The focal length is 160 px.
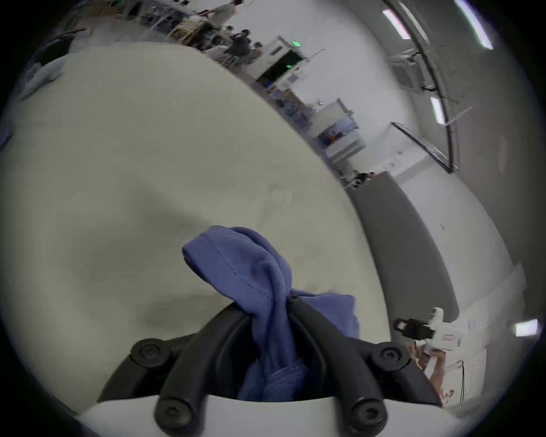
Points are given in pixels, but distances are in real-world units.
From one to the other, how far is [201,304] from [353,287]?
0.539m

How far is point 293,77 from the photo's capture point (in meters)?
4.744

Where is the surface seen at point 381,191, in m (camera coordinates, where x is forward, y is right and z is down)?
(1.296, 1.009, -0.251)

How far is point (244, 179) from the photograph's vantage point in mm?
357

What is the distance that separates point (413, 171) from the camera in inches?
235.61

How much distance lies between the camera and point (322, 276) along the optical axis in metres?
0.394

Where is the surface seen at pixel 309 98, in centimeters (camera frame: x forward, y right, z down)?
(544.6, 151.1, -495.7)

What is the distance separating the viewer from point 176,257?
0.557 ft

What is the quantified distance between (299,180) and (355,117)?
302.72 inches

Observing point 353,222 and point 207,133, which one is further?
point 353,222

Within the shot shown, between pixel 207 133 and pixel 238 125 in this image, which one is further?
pixel 238 125

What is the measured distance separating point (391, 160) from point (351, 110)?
359.0 cm

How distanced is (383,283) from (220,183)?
1.212m

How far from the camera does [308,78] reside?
481.8cm

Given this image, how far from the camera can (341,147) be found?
20.590ft

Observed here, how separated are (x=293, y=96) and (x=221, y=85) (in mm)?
6323

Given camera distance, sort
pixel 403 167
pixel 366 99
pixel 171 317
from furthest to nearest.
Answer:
pixel 403 167
pixel 366 99
pixel 171 317

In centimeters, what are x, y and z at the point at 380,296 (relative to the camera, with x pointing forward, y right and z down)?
(79.5, 66.7, 48.1)

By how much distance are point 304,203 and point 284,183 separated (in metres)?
0.099

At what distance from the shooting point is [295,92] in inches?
208.87

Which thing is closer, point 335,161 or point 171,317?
point 171,317

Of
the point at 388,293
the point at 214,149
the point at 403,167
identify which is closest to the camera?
the point at 214,149

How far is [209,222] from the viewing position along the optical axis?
0.761 ft
